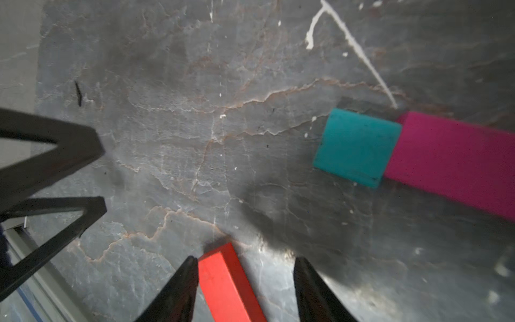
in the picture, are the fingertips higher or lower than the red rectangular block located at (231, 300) Higher
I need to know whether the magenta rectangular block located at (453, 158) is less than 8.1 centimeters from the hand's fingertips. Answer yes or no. No
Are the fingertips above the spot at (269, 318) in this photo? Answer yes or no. Yes
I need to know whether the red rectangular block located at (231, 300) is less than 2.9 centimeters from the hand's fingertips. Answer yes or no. No
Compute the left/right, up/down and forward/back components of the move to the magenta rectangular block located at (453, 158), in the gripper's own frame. 8.5 centimeters right, then 5.5 centimeters up, then 0.6 centimeters forward
